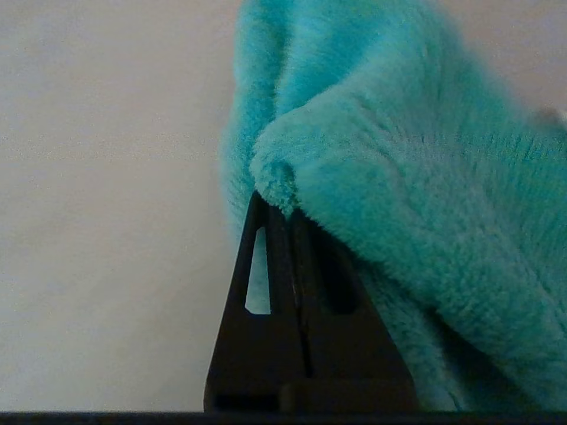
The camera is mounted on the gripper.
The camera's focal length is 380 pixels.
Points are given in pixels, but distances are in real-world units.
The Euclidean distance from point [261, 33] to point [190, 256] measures 9.4 centimeters.
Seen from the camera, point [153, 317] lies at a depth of 13.4 centimeters.
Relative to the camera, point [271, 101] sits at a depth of 14.9 centimeters.
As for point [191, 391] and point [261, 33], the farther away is point [261, 33].
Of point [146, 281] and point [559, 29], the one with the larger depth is point [559, 29].
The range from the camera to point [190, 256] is 14.0 centimeters.
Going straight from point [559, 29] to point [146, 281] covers 19.2 centimeters.
